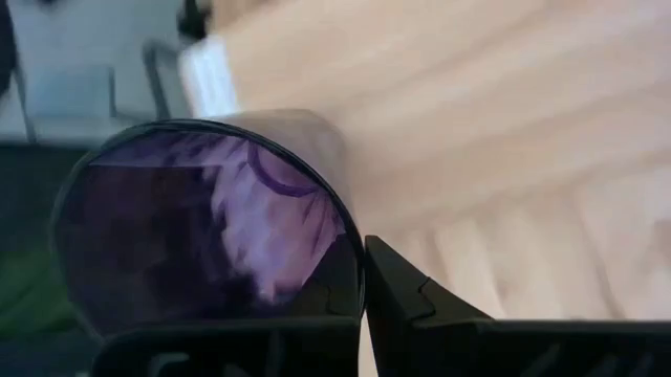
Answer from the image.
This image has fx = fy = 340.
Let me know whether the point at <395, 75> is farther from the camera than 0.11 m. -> Yep
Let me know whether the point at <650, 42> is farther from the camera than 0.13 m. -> Yep
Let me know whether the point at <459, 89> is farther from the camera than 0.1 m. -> Yep
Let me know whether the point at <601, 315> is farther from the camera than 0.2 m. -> Yep
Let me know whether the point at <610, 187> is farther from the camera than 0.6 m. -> Nope
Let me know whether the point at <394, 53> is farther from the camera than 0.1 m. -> Yep
